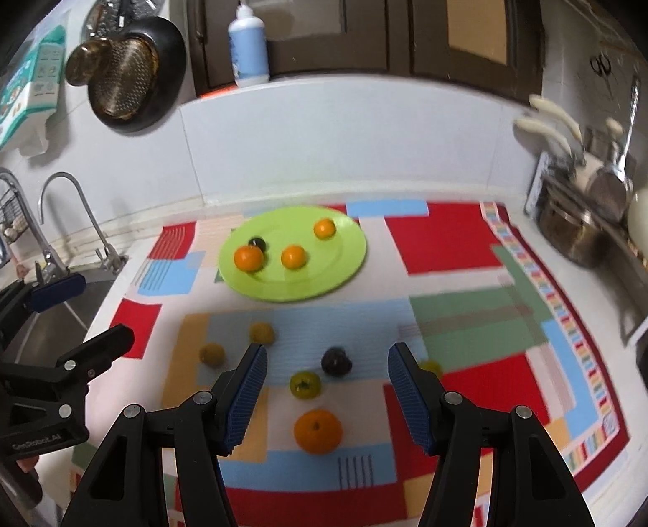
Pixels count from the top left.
dark fruit visible: Yes.
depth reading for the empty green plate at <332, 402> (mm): Not in the image.
the green fruit at <305, 384> range from camera (mm): 209
pixel of the green plate: <341, 267>
the point at <348, 70> z-depth (mm): 368
the dark plum at <335, 361> distance from lens (mm): 225
